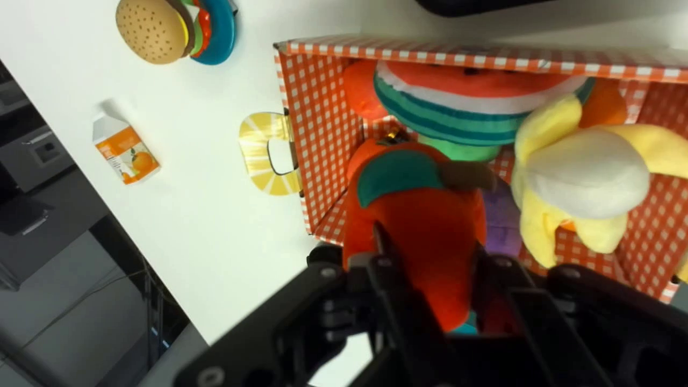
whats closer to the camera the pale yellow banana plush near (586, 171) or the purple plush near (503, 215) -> The pale yellow banana plush.
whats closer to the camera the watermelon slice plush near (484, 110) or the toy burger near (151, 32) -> The watermelon slice plush.
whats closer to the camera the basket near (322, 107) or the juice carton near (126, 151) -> The basket.
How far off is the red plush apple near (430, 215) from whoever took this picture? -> Approximately 14.8 cm.
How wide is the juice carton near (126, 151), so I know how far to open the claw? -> Approximately 5.5 cm.
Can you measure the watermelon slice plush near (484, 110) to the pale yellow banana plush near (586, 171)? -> Approximately 7.0 cm.
